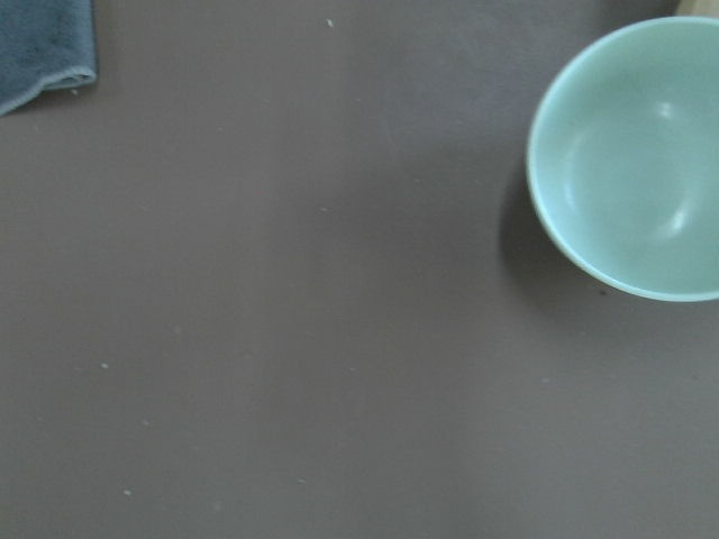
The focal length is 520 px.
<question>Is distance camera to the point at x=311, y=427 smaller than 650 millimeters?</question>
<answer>Yes.</answer>
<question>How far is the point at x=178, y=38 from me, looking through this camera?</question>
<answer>About 344 millimeters.</answer>
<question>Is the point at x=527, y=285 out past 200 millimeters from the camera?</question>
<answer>Yes.</answer>
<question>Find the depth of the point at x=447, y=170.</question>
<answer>About 310 millimeters.</answer>
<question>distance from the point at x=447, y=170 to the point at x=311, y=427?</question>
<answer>About 174 millimeters.</answer>
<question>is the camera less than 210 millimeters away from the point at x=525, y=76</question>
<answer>No.</answer>
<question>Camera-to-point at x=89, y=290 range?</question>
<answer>About 341 millimeters.</answer>
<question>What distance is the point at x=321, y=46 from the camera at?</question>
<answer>About 328 millimeters.</answer>
